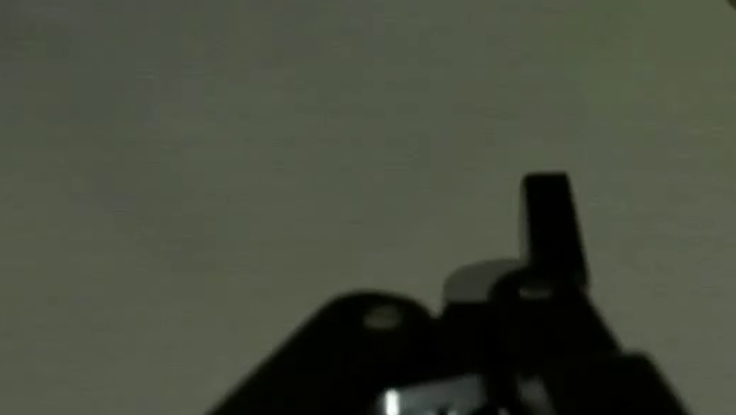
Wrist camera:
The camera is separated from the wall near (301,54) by 17 inches.
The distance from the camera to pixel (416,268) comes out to 16 inches.
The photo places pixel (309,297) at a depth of 17 inches.
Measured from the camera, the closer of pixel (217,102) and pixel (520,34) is pixel (520,34).
